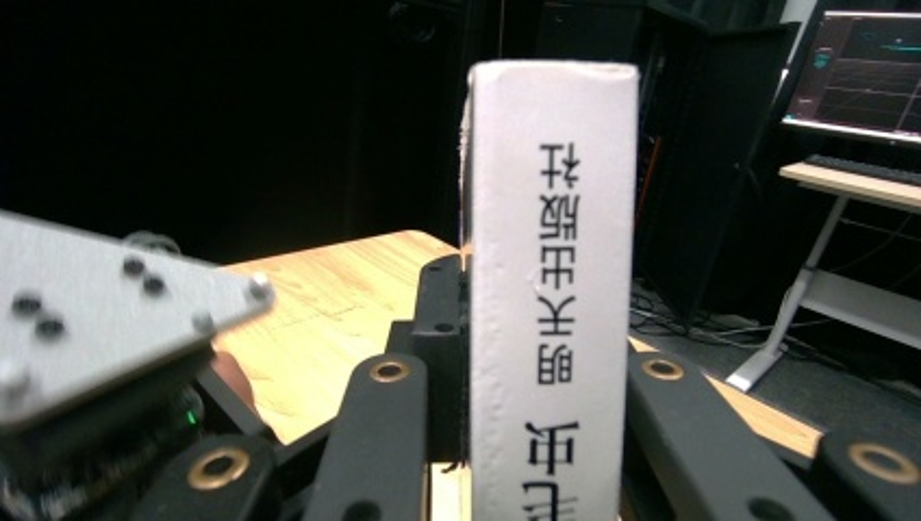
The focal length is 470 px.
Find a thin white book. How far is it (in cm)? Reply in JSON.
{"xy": [548, 150], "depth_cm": 5.4}
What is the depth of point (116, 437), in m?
0.124
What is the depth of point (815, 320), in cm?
169.3
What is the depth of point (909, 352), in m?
1.586
